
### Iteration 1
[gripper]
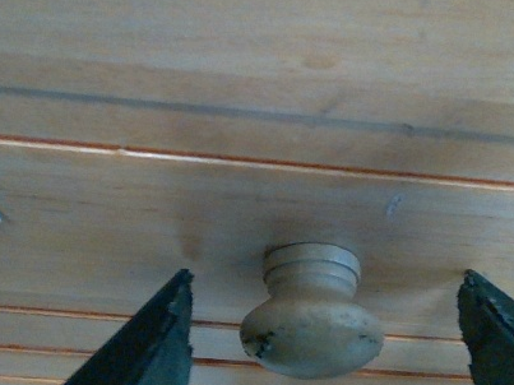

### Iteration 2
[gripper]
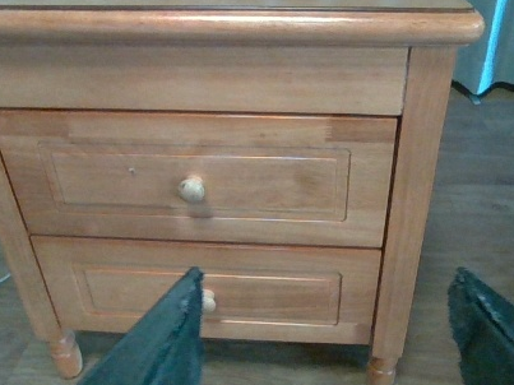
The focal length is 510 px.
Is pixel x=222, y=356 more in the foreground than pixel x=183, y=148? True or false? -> False
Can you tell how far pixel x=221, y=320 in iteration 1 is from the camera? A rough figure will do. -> 12 cm
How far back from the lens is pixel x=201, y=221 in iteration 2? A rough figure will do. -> 51 cm
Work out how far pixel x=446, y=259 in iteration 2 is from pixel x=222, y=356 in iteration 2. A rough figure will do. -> 41 cm
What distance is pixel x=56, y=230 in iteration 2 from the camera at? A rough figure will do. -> 54 cm
